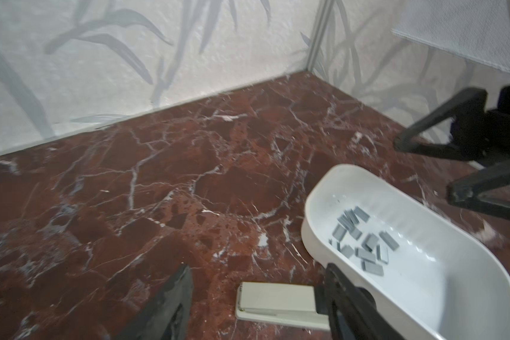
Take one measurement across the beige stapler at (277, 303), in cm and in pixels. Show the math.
True size ≈ 8.7 cm
Opposite edges: (236, 299), (316, 308)
Apparent size = √((316 - 236)² + (308 - 299)²) = 81 px
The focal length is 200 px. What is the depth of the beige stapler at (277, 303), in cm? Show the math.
Distance = focal length × true size / apparent size = 200 × 8.7 / 81 = 21.5 cm
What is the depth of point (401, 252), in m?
0.32
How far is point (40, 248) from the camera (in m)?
0.25
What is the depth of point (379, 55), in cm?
64.5
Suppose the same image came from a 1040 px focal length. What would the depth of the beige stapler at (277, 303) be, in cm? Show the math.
Distance = focal length × true size / apparent size = 1040 × 8.7 / 81 = 111.7 cm
